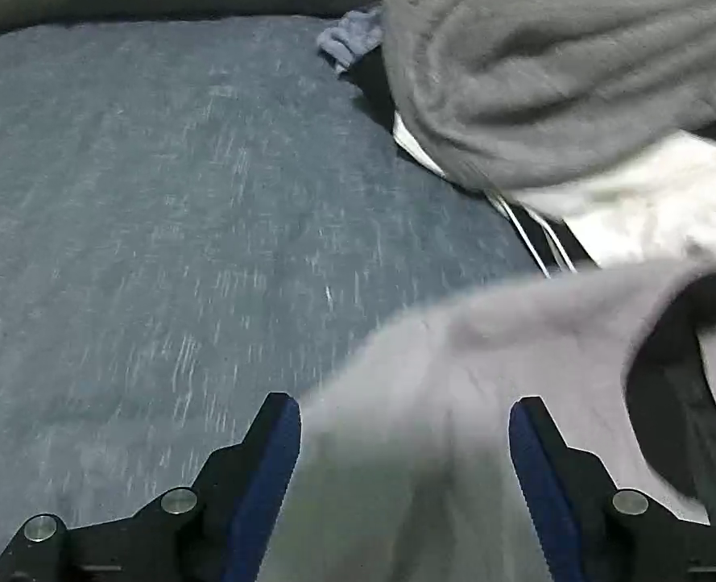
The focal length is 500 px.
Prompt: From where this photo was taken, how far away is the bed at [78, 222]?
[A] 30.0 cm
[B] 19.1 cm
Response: [A]

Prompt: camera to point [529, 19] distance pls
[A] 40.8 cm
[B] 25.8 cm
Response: [B]

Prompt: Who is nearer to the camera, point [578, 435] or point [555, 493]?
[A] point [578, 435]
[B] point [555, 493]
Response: [B]

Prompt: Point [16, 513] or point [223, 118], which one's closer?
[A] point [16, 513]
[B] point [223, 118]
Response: [A]

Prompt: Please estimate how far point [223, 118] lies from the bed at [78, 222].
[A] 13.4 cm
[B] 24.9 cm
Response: [A]

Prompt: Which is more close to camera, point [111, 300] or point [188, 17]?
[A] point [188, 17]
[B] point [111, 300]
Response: [B]

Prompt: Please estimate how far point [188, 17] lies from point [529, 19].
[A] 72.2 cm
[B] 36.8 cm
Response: [B]

